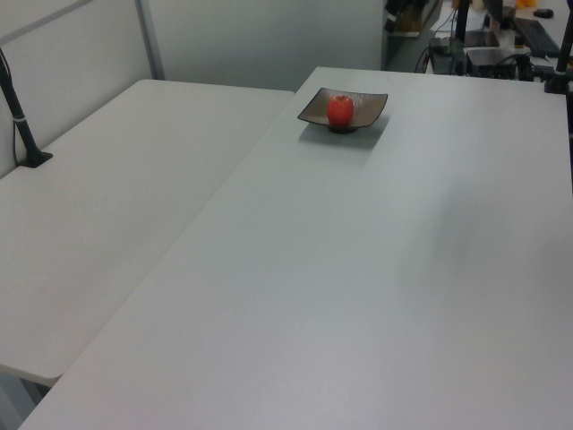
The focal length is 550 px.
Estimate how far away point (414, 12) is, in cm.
111.7
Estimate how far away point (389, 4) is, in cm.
101.8
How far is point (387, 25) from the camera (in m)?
1.060
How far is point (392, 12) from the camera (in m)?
1.019
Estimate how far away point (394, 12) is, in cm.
101.6
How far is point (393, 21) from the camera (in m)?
1.047
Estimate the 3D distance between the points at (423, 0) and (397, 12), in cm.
11.4
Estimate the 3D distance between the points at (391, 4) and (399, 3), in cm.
2.6
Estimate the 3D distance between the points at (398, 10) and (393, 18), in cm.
2.8
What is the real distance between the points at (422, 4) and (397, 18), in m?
0.093
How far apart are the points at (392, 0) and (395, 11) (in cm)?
2.1
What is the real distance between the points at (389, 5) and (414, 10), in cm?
11.9
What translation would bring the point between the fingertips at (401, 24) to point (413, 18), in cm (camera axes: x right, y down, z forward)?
2.9, -2.2, 2.5
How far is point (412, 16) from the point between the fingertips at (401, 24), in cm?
4.4
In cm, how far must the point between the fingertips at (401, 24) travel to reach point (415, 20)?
4.4
